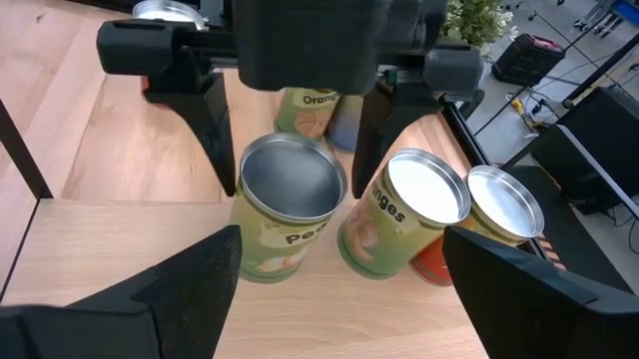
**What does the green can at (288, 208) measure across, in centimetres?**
about 6.0 centimetres

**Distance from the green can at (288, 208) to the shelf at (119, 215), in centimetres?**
about 15.5 centimetres

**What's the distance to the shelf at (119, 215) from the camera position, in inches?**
about 10.0 inches

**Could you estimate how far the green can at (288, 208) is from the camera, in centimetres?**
about 18.6 centimetres

